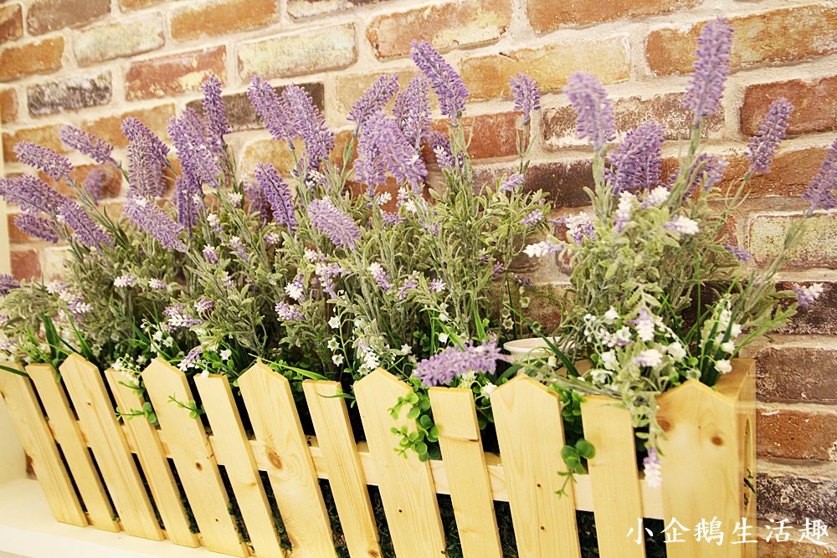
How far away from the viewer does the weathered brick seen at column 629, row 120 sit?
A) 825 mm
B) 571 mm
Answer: A
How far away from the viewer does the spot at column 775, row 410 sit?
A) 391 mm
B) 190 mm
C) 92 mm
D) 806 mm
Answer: D
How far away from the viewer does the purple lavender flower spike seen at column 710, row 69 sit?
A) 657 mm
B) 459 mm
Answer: A
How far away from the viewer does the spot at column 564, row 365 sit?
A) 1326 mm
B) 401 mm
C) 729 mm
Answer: C
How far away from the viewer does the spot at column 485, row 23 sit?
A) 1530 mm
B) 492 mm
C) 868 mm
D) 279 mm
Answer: C
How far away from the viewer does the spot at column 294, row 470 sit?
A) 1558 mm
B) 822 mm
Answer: B
